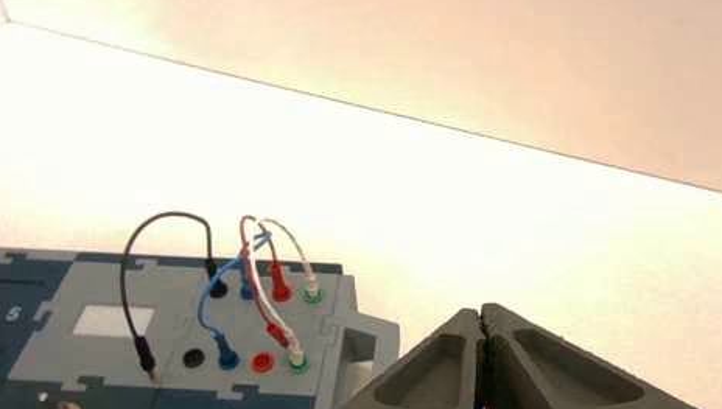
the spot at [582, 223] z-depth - 24.4 inches
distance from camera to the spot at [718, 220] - 24.0 inches
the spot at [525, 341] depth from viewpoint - 4.3 inches
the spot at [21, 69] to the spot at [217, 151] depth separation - 5.7 inches
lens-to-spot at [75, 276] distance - 19.6 inches
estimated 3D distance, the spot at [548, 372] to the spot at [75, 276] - 18.3 inches
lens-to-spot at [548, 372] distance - 3.8 inches
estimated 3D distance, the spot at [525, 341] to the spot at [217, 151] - 25.6 inches
